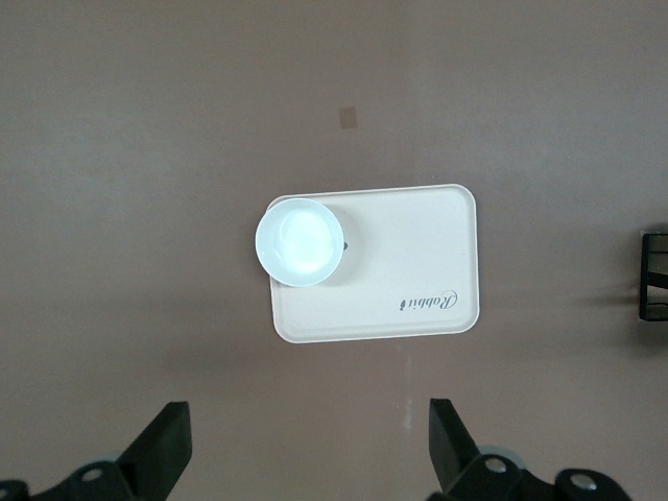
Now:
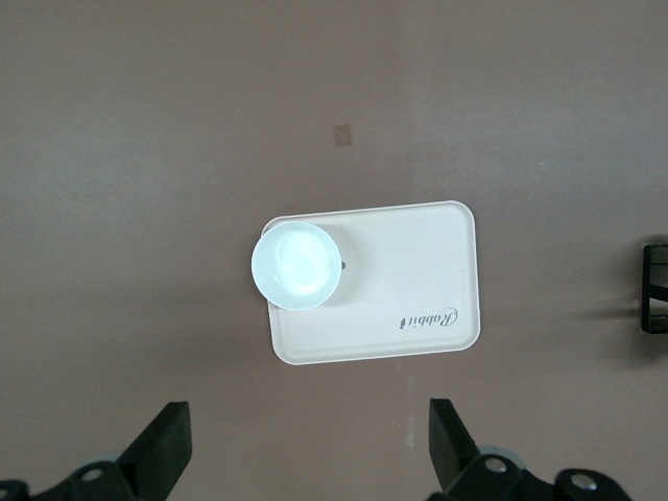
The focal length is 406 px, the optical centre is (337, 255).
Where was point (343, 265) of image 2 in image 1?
[346, 245]
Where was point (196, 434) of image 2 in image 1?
[195, 410]
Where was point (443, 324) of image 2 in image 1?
[442, 306]
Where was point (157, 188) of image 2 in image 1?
[164, 165]
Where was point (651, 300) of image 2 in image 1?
[649, 287]
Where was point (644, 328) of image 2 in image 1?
[641, 315]
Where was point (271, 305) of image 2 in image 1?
[273, 281]
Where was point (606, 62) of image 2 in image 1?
[609, 51]
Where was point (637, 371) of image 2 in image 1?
[634, 358]
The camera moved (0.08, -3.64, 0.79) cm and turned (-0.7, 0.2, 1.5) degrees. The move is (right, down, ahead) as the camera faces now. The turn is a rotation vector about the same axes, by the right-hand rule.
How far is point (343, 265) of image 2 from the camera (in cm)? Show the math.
Same point in image 1: (346, 245)
Lens distortion: small
Corrected for the turn = (346, 245) rotated by (0.7, -0.2, -1.5) degrees = (344, 240)
Shift in y = 240 − 265 = -25 px
Pixels from centre = 240 − 255 = -15 px
Depth = (focal length × move down − pixels from centre × move ahead) ÷ shift = (406 × (-3.64) − (-15) × 0.79) ÷ (-25) = (-1477.84 − (-11.85)) ÷ (-25) = -1465.99 ÷ (-25) = 58.6 cm
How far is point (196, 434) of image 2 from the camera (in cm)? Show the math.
Same point in image 1: (195, 410)
Lens distortion: small
Corrected for the turn = (195, 410) rotated by (0.7, -0.2, -1.5) degrees = (198, 408)
Shift in y = 408 − 434 = -26 px
Pixels from centre = 408 − 255 = 153 px
Depth = (focal length × move down − pixels from centre × move ahead) ÷ shift = (406 × (-3.64) − 153 × 0.79) ÷ (-26) = (-1477.84 − 120.87) ÷ (-26) = -1598.71 ÷ (-26) = 61.5 cm
